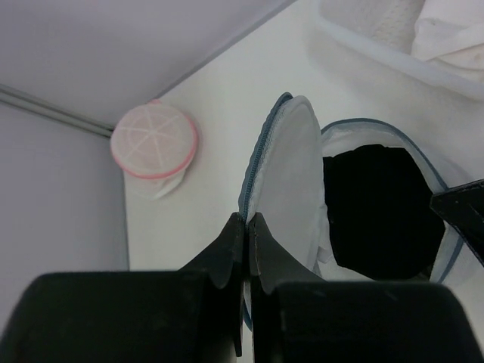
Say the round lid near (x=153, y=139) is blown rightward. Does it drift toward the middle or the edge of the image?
The middle
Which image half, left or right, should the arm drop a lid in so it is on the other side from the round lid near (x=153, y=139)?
Right
